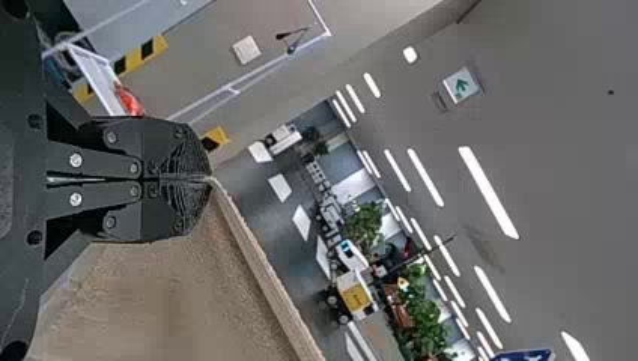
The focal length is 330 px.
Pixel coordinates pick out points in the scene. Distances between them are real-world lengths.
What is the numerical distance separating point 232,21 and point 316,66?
542mm

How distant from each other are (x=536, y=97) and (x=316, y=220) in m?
7.41

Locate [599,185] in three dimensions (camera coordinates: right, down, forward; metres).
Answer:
(1.893, 0.045, 2.176)

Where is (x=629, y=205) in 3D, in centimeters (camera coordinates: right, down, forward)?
(196.9, 16.6, 204.7)

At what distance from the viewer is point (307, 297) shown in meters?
4.57

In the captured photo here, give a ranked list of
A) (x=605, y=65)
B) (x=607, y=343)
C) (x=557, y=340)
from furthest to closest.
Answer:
(x=557, y=340)
(x=607, y=343)
(x=605, y=65)

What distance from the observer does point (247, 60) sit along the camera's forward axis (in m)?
1.83

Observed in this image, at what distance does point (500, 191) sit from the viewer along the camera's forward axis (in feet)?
11.94

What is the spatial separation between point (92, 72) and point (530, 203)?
11.892 feet

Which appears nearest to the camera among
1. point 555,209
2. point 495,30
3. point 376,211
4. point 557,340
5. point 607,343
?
point 495,30

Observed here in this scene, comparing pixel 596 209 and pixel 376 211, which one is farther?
pixel 376 211

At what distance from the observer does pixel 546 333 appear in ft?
15.85

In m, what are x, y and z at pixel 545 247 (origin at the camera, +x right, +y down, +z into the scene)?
(2.372, 0.717, 3.383)

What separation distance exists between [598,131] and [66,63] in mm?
3166

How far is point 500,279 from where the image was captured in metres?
5.46

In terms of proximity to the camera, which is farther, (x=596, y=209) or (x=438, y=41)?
(x=438, y=41)

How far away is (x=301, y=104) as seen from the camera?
2216 millimetres

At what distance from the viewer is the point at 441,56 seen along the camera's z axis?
3143mm

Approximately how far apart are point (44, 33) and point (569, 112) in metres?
3.23

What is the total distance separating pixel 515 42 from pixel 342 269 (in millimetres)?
5886

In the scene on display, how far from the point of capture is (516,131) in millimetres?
2701

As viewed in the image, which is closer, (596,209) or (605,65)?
(605,65)

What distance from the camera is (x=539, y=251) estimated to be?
359.0 cm
